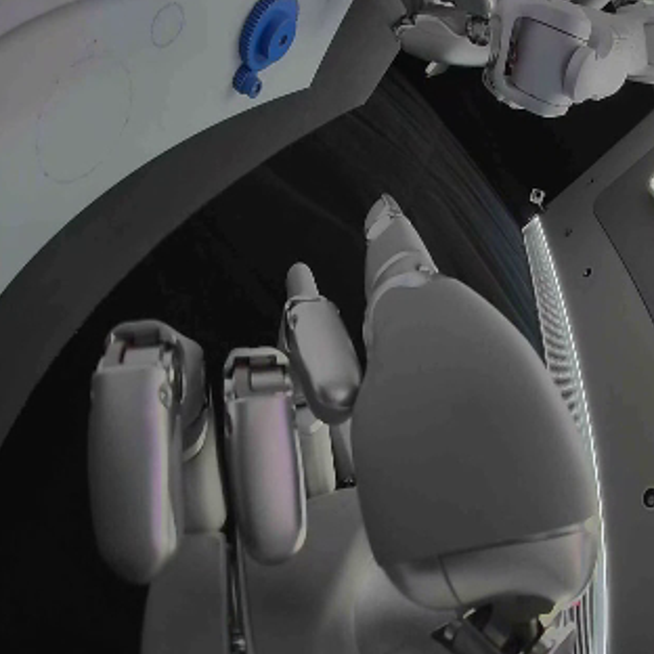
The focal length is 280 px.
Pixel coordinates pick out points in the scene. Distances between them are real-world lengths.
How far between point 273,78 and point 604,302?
2296 mm

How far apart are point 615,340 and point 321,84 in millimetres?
2054

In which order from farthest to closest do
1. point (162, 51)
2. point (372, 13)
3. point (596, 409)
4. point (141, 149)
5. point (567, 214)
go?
point (567, 214) → point (596, 409) → point (372, 13) → point (141, 149) → point (162, 51)

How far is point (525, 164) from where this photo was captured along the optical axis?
2227 millimetres

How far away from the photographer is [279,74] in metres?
0.268

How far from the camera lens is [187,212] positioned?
30.4 cm

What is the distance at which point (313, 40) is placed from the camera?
10.35 inches

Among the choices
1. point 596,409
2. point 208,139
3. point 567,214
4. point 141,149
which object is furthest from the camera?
point 567,214

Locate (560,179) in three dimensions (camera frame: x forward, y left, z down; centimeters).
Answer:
(213.9, -240.8, -127.4)

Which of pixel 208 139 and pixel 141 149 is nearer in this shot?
pixel 141 149

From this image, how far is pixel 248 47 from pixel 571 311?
7.982ft

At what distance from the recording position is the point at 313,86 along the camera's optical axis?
37.7 cm

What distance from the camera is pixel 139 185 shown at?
0.654 ft

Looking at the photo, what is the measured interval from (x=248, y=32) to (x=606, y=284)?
7.951 ft

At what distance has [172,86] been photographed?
6.16 inches

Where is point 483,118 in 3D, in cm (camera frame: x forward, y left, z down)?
(213.7, -143.2, -162.2)

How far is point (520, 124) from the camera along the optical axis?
201.5 cm

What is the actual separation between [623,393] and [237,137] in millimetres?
2015

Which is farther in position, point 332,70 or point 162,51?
point 332,70

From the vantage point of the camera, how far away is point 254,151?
36.7 cm

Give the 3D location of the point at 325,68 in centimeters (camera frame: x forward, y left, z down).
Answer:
(36.3, 1.4, -31.3)

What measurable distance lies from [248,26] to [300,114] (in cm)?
26.6

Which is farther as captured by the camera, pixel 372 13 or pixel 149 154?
pixel 372 13
